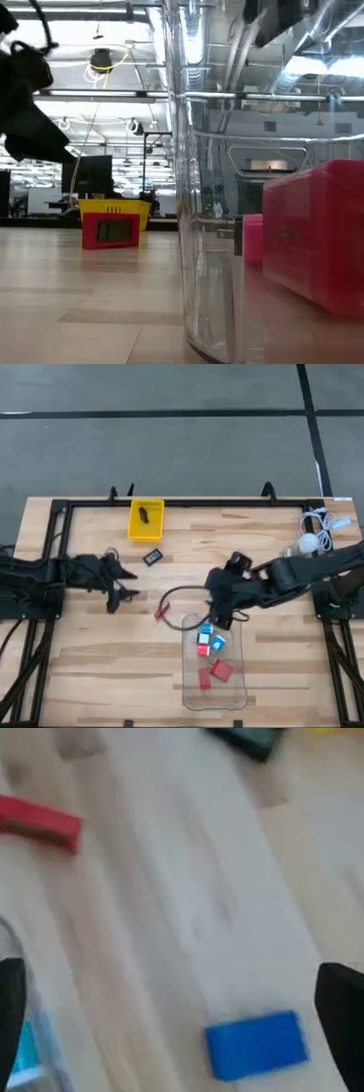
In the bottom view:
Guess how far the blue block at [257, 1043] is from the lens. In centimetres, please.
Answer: 31.7 cm
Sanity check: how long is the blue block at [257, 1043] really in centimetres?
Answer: 6.4 cm
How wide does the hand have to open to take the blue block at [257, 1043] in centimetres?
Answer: 3.7 cm
